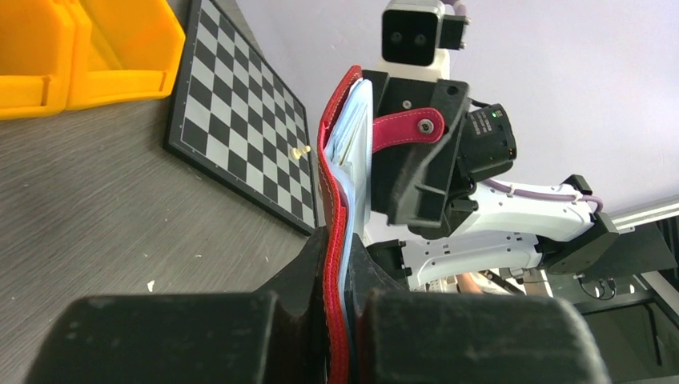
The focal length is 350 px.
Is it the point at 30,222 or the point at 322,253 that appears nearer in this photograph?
the point at 322,253

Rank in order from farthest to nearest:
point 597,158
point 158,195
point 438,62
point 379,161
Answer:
point 597,158 > point 158,195 > point 438,62 > point 379,161

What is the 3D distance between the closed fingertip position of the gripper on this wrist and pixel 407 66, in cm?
17.4

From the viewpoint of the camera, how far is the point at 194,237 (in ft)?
1.208

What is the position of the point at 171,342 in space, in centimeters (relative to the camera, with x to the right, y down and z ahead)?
(-1.5, 1.3, 3.1)

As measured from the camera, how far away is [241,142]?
475 millimetres

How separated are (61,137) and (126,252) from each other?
0.106 meters

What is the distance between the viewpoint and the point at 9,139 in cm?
24.2

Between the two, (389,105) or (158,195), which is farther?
(158,195)

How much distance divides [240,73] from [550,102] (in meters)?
0.600

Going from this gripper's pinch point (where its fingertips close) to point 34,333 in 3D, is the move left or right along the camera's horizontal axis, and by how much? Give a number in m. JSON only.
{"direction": "left", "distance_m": 0.025}

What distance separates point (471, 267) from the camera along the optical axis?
50.7 centimetres

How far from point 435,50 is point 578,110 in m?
0.603

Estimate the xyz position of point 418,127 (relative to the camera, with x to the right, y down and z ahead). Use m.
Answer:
(0.048, -0.040, 0.211)

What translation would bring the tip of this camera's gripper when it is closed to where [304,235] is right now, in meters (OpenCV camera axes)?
(-0.057, 0.055, 0.446)

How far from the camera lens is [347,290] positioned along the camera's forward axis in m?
0.085

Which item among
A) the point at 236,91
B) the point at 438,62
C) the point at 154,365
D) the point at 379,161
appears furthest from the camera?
the point at 236,91

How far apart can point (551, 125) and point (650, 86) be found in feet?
0.582

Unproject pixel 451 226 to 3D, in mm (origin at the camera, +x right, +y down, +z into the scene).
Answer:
(124, 37, 383)

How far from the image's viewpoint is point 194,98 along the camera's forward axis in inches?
16.33

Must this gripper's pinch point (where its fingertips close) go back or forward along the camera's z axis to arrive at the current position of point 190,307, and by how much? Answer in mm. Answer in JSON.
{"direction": "back", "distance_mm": 116}

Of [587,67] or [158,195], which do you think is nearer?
[158,195]

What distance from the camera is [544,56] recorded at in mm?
656

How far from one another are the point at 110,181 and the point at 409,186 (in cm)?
26.3

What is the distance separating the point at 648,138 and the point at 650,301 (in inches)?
170.85

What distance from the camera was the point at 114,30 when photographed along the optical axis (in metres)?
0.342

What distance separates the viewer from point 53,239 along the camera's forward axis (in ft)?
0.808
